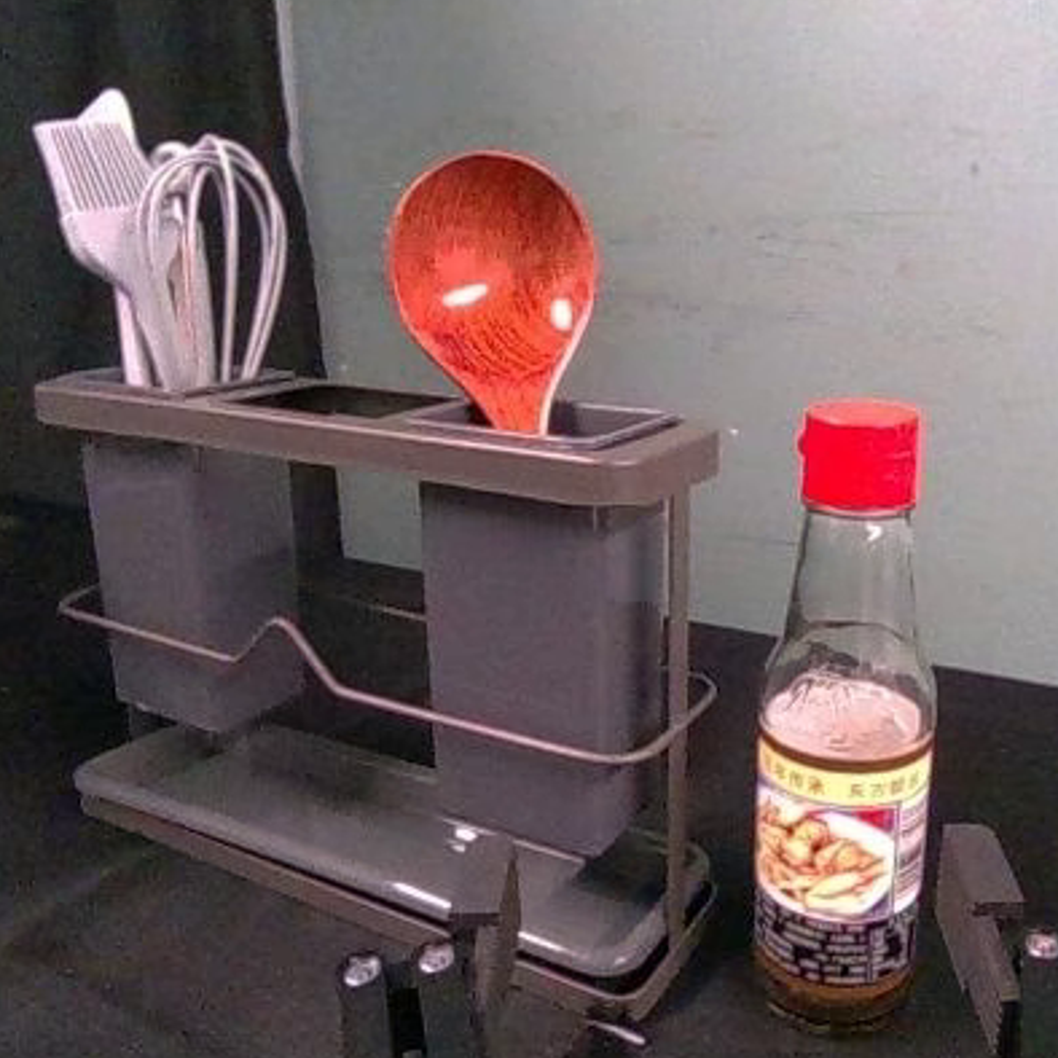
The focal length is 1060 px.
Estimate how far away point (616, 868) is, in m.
0.34
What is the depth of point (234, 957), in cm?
31.6
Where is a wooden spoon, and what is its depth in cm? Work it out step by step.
Location: (492, 256)
Endpoints: (450, 375), (530, 161)
Size in the image = √((530 - 450)² + (375 - 161)²) = 228 px
Real size ≈ 6.8 cm
Depth = focal length · real size / size in the image = 1060 · 6.8 / 228 = 31.6 cm
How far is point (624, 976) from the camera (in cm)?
29.8
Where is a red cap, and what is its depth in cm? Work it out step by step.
Location: (857, 444)
Endpoints: (804, 456), (917, 456)
Size in the image = 917 - 804 = 113 px
Real size ≈ 2.7 cm
Depth = focal length · real size / size in the image = 1060 · 2.7 / 113 = 25.3 cm
